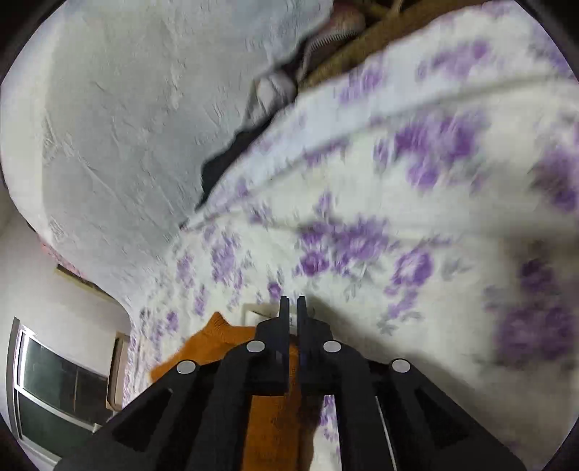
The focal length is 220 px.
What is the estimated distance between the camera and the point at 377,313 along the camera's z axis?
93 millimetres

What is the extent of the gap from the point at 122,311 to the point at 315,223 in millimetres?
1822

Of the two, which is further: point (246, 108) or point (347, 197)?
point (246, 108)

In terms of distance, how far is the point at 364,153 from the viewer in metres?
0.113

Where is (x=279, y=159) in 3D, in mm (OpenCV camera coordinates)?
(-10, -72, 176)

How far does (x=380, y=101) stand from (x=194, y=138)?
1.268 ft

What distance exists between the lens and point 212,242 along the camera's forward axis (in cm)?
29.4

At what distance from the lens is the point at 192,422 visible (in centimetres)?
5.0

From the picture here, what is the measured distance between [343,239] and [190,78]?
1.197 ft

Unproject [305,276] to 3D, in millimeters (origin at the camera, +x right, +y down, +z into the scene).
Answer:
(9, 19, 137)

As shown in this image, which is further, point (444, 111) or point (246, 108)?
point (246, 108)

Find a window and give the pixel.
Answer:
(62, 391)

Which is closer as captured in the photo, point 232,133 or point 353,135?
point 353,135

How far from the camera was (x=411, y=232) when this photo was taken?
0.093 m

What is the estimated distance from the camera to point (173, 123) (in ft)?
1.115

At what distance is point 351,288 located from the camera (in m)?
0.109

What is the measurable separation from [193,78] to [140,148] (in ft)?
0.684

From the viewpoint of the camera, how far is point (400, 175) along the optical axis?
97 mm
